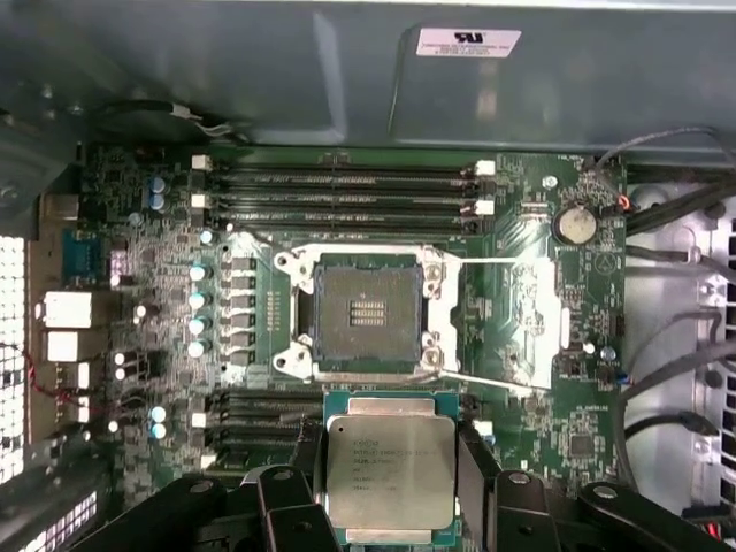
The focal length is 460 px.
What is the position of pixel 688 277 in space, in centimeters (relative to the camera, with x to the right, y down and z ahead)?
(19.2, -0.4, 26.9)

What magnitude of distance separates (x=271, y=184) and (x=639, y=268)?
22.1 centimetres

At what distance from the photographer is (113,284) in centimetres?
24.2

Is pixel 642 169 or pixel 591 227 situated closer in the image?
pixel 591 227

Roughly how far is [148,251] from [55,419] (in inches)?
3.95

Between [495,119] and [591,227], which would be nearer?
[495,119]

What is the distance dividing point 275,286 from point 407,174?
0.096 m

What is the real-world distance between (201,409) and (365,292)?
0.106 metres

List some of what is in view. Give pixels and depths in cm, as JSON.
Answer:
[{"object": "open socket", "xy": [368, 312], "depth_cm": 25.1}]

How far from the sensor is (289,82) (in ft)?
0.586

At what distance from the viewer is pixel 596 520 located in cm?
10.0

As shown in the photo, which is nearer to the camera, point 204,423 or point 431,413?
point 431,413

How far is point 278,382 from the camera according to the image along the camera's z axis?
0.255 meters

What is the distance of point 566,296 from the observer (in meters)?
0.255

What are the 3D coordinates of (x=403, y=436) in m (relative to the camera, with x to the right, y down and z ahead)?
(0.012, 0.049, 0.148)

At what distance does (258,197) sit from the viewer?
0.252 m

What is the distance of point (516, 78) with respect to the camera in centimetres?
16.6

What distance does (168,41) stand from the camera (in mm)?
150
